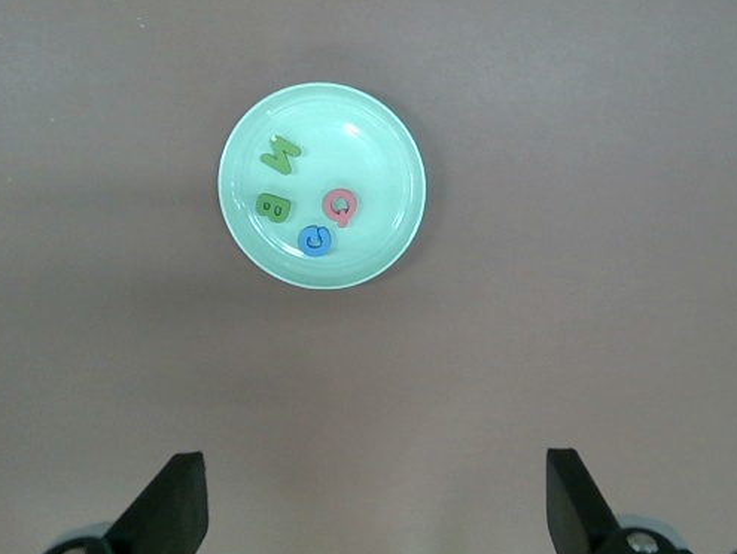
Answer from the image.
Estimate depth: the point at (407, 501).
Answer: Somewhere near 66.6 cm.
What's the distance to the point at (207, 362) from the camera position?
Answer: 63.7 cm from the camera.
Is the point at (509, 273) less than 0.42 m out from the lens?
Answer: no
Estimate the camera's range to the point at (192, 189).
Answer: I'd say 58.8 cm.
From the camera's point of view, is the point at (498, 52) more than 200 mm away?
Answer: yes
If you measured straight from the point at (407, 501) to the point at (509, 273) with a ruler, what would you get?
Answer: Approximately 28.9 cm.
